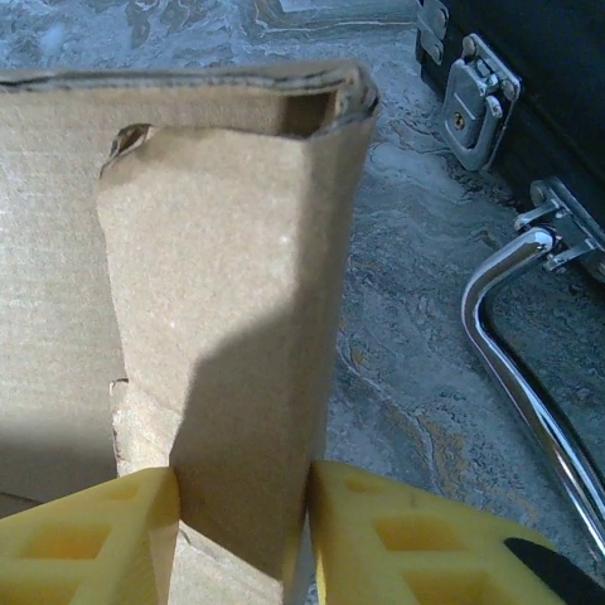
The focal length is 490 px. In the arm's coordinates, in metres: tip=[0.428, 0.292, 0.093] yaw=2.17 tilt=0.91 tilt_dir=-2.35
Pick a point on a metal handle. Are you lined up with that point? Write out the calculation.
Metal handle: at (585, 485)
Where the gripper would land if lowered straight down: (241, 489)
Offset right in the picture ≈ 0.079 m
Offset up in the picture ≈ 0.003 m
Picture right, in the arm's axes = (cos(yaw), sin(yaw)) = (cos(2.17), sin(2.17)) = (-0.564, 0.826)
Picture up, in the arm's axes = (-sin(yaw), cos(yaw)) = (-0.826, -0.564)
Move = offset right · picture right + offset up · picture up = 0.079 · (-0.564, 0.826) + 0.003 · (-0.826, -0.564) = (-0.047, 0.064) m
Target = tip + move = (0.428, 0.292) + (-0.047, 0.064) = (0.381, 0.356) m
Distance to move = √((-0.047)² + 0.064²) = 0.079 m
Lined up (within 0.02 m)? 0.079 ≥ 0.02, so no
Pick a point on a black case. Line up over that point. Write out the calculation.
Black case: at (571, 49)
Where the gripper would land if lowered straight down: (241, 489)
Offset right in the picture ≈ 0.086 m
Offset up in the picture ≈ 0.099 m
Picture right, in the arm's axes = (cos(yaw), sin(yaw)) = (cos(2.17), sin(2.17)) = (-0.564, 0.826)
Picture up, in the arm's axes = (-sin(yaw), cos(yaw)) = (-0.826, -0.564)
Move = offset right · picture right + offset up · picture up = 0.086 · (-0.564, 0.826) + 0.099 · (-0.826, -0.564) = (-0.130, 0.015) m
Target = tip + move = (0.428, 0.292) + (-0.130, 0.015) = (0.298, 0.307) m
Distance to move = √((-0.130)² + 0.015²) = 0.131 m
Already lined up (within 0.02 m)? 0.131 ≥ 0.02, so no
